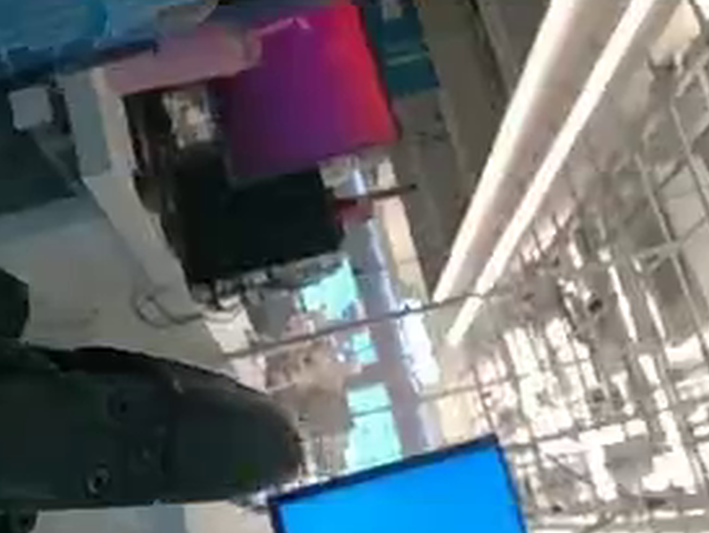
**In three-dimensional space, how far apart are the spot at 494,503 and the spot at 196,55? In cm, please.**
87.9cm.

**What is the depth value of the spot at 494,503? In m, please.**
1.473m.

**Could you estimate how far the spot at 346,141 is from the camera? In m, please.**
2.055m.

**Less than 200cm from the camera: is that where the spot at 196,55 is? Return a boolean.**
True

